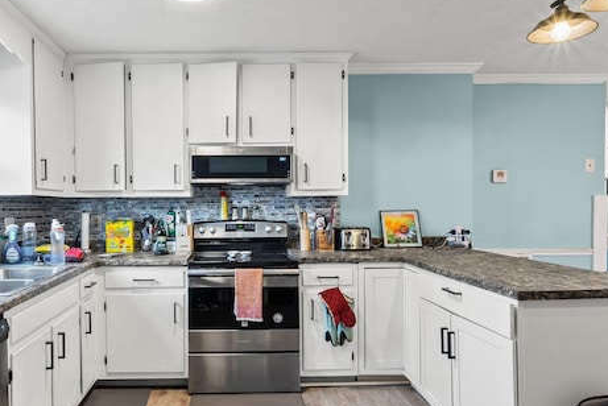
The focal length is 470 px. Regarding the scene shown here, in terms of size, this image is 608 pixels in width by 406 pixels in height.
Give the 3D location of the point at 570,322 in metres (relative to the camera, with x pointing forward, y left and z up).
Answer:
(1.78, -1.05, -0.47)

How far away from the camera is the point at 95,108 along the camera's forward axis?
3.55m

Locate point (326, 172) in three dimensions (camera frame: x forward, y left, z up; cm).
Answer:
(352, -17, 23)

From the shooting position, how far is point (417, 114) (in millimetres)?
3811

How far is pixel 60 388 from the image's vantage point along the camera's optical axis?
2.48m

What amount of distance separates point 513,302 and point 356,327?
152 cm

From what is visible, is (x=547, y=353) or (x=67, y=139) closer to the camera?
(x=547, y=353)

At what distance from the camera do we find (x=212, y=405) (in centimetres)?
294

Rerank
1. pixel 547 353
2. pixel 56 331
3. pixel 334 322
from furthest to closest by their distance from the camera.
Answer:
pixel 334 322, pixel 56 331, pixel 547 353

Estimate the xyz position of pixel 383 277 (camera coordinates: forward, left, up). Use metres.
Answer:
(3.18, -0.54, -0.51)

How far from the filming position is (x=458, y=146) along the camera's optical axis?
382 cm

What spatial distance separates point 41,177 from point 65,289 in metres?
0.89

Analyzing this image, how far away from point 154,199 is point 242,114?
39.4 inches

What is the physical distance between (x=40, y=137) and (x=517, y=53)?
3.37 m

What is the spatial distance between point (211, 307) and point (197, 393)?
1.88 ft

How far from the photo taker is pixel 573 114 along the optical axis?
4050mm

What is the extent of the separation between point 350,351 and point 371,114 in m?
1.86

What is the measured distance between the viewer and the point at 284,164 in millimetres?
3451

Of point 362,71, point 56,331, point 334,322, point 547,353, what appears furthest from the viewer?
point 362,71

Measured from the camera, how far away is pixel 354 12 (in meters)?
2.79

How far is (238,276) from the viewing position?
10.0 feet

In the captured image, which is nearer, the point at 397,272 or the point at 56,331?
the point at 56,331
